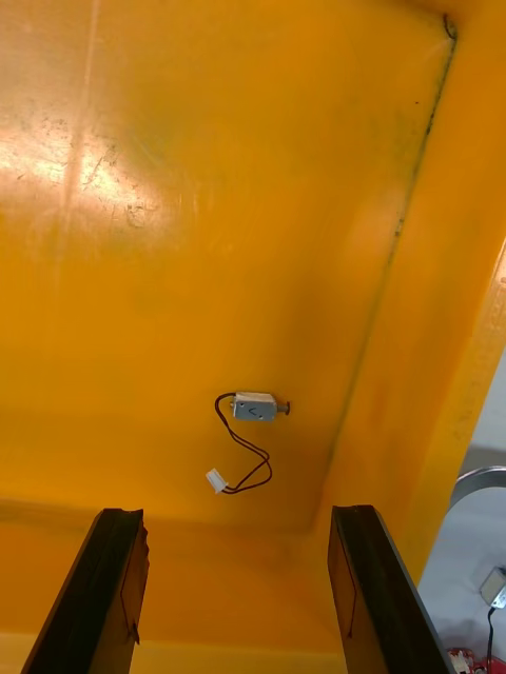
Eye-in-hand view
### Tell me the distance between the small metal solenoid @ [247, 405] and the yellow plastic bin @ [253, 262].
2.7in

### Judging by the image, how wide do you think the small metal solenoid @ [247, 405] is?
0.5in

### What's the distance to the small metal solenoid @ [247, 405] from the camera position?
7.9in

